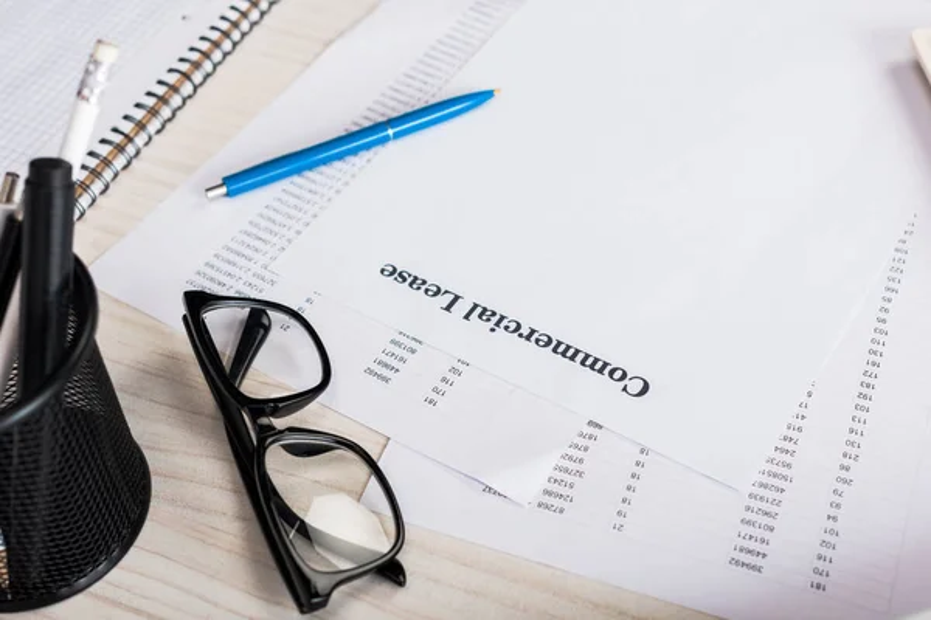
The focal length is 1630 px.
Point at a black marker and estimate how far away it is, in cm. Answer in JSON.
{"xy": [45, 270], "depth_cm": 54.7}
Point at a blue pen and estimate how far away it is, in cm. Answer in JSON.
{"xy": [346, 146], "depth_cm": 76.4}
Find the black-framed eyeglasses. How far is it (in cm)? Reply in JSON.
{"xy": [294, 458], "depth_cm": 65.1}
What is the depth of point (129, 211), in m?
0.75
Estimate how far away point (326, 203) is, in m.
0.75
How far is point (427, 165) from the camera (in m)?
0.76
